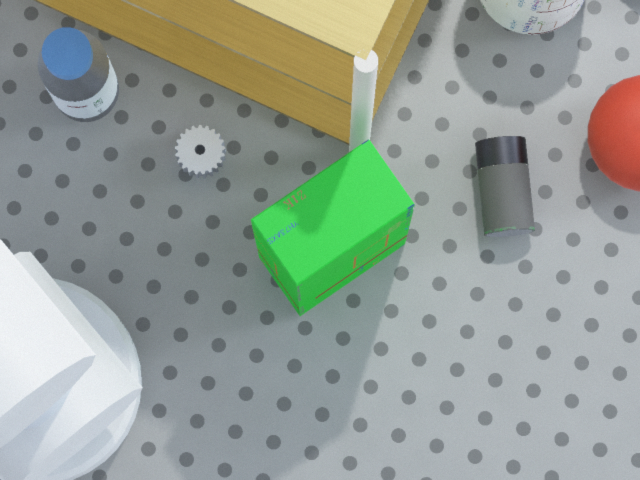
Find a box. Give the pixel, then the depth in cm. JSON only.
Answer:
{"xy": [333, 227], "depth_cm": 140.2}

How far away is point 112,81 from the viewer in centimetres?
155.1

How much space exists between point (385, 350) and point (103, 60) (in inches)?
10.34

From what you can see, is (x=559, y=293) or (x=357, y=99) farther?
(x=559, y=293)

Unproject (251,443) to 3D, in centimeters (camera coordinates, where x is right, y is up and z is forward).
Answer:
(-4.4, -13.1, 156.7)

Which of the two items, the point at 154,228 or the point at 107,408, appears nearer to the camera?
the point at 107,408

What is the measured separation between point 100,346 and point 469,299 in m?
0.258

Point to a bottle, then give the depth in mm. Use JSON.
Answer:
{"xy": [78, 74], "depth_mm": 1481}

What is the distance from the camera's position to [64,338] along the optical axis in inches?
46.67

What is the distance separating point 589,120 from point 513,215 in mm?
78

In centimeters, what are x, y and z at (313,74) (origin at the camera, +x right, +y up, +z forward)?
(-0.4, 9.9, 144.9)

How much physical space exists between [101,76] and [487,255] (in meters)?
0.278

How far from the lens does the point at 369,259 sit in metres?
1.526

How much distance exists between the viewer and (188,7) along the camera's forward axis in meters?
1.454

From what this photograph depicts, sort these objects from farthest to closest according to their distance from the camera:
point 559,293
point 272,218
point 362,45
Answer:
point 559,293
point 272,218
point 362,45

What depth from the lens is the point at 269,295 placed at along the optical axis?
1.579 m

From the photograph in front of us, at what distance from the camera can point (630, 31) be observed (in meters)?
1.601

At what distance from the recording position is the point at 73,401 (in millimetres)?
1427

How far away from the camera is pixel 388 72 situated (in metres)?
1.591
